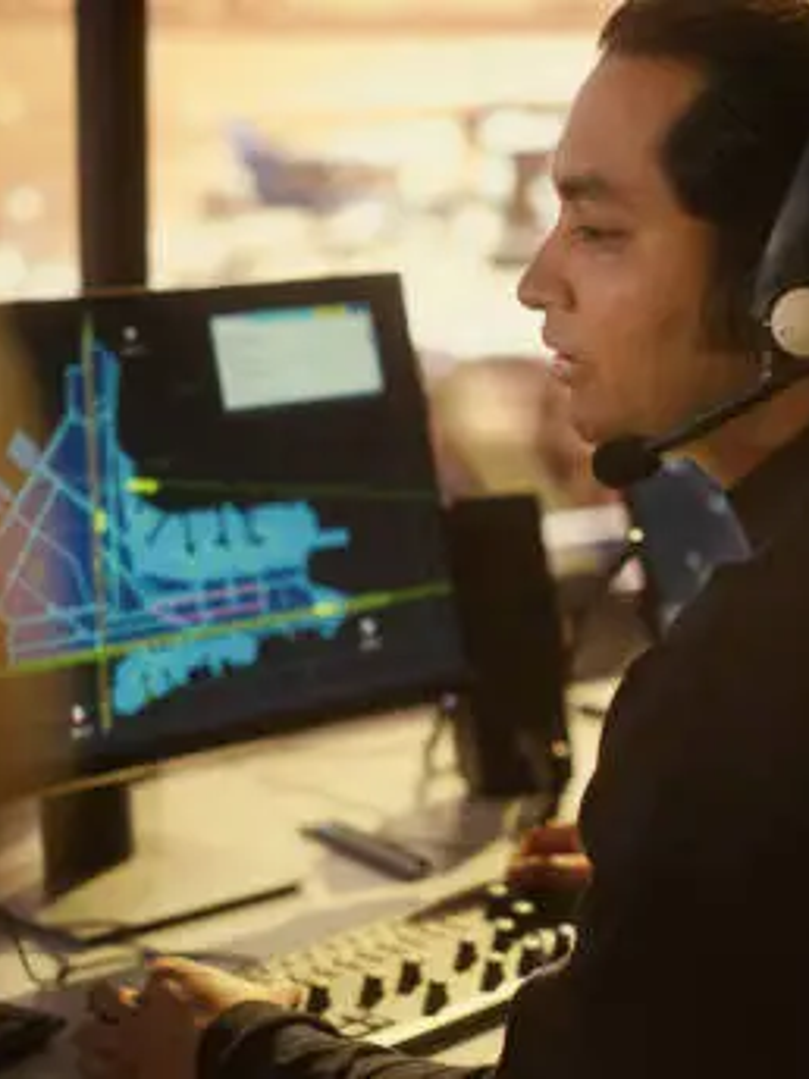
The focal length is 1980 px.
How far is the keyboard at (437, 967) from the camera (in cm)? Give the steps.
Edges: (316, 1017), (570, 924)
True size ~ 20.2 cm
Size in the image = sqrt((570 - 316)**2 + (1017 - 924)**2) = 270 px
Distance from the camera = focal length * true size / size in the image = 1980 * 20.2 / 270 = 148.1 cm
